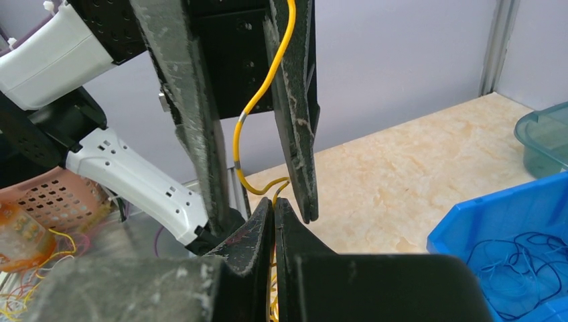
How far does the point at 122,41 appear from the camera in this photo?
0.733 feet

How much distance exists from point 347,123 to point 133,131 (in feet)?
1.726

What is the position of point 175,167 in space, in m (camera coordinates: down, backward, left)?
(0.011, -0.729, 0.275)

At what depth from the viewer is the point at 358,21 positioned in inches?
24.81

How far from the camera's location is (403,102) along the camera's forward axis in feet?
2.538

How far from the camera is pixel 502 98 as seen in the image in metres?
0.738

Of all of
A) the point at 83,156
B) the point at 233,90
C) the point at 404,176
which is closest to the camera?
the point at 233,90

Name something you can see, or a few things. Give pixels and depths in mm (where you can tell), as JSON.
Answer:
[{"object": "teal tub", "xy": [546, 134], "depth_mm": 554}, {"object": "plain grey wall", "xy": [402, 60], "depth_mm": 705}, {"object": "yellow cable", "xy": [247, 109]}, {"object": "beige marbled table", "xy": [402, 181], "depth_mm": 600}, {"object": "metal post", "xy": [494, 47], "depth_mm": 725}, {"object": "blue bin", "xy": [462, 228], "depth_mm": 414}]

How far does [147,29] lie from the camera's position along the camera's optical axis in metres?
0.098

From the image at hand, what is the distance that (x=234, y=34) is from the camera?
0.131 meters

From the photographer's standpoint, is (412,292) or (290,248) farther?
(290,248)

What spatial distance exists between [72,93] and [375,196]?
1.736 feet

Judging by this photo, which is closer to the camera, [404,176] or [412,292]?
[412,292]

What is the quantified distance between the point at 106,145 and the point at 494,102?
33.82 inches

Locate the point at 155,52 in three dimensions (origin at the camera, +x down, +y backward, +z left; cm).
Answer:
(-3.7, -9.7, 4.4)

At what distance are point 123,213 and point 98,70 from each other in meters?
0.534

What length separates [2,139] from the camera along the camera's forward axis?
2.280 feet

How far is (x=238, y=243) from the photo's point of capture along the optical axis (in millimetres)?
87
